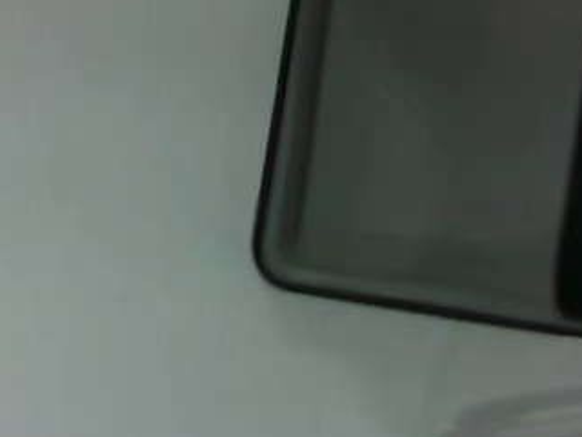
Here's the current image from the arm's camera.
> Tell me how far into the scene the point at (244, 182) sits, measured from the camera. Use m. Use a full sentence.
The point at (244, 182) lies at roughly 0.208 m from the camera.
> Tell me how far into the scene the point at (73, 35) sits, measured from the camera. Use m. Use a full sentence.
The point at (73, 35) lies at roughly 0.208 m from the camera.
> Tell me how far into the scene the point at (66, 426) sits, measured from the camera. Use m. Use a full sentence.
The point at (66, 426) lies at roughly 0.201 m from the camera.
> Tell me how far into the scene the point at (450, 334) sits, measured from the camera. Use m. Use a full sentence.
The point at (450, 334) lies at roughly 0.208 m from the camera.
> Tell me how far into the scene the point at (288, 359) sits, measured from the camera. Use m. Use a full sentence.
The point at (288, 359) lies at roughly 0.205 m from the camera.
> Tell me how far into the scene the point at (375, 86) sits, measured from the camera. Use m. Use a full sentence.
The point at (375, 86) lies at roughly 0.211 m from the camera.
